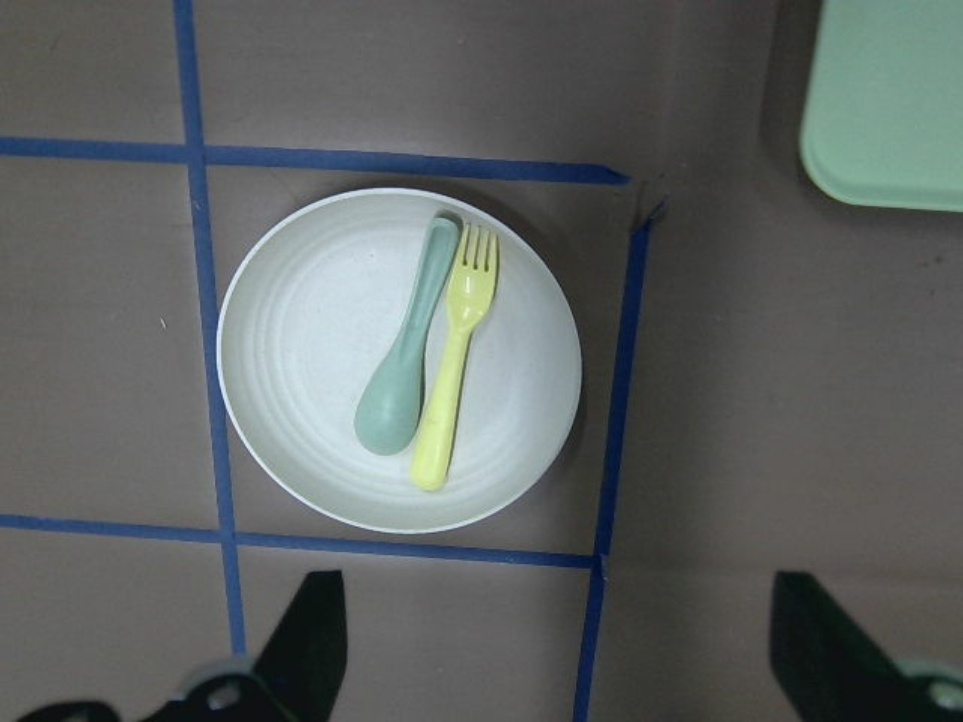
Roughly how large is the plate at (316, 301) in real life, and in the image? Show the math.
True span ≈ 20.7 cm
Edges: (217, 360), (580, 360)
Span in pixels = 580 − 217 = 363 px
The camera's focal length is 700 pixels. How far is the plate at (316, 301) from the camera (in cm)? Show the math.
Distance = focal length × true span / span in pixels = 700 × 20.7 / 363 = 39.9 cm
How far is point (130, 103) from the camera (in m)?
0.37
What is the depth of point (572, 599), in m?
0.47
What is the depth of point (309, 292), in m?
0.40
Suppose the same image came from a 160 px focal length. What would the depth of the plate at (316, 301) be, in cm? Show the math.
Distance = focal length × true span / span in pixels = 160 × 20.7 / 363 = 9.1 cm
